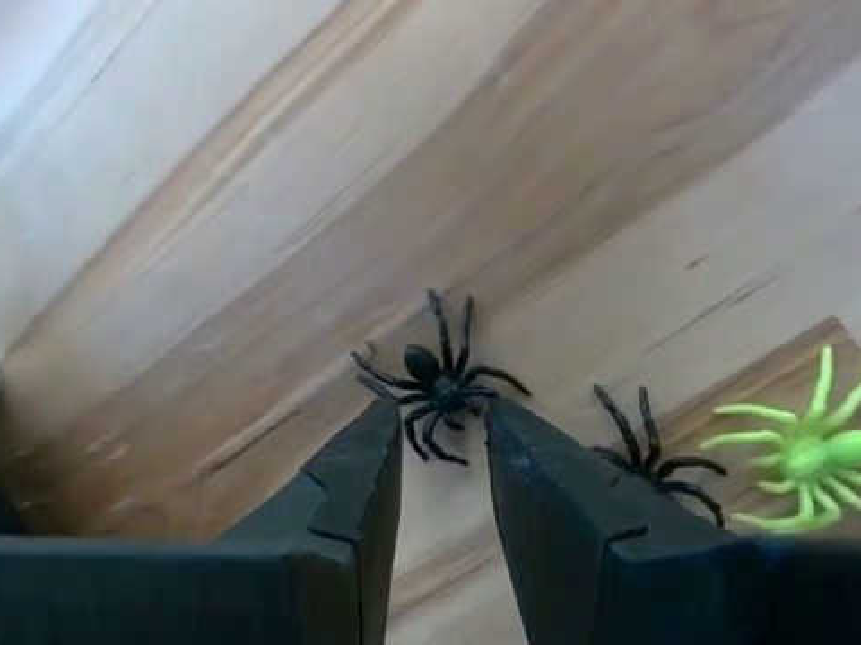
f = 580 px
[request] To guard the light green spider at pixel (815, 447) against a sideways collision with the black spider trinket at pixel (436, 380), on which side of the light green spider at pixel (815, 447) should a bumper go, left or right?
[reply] left
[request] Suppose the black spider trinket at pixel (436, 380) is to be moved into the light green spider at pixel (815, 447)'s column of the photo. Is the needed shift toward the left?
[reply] no
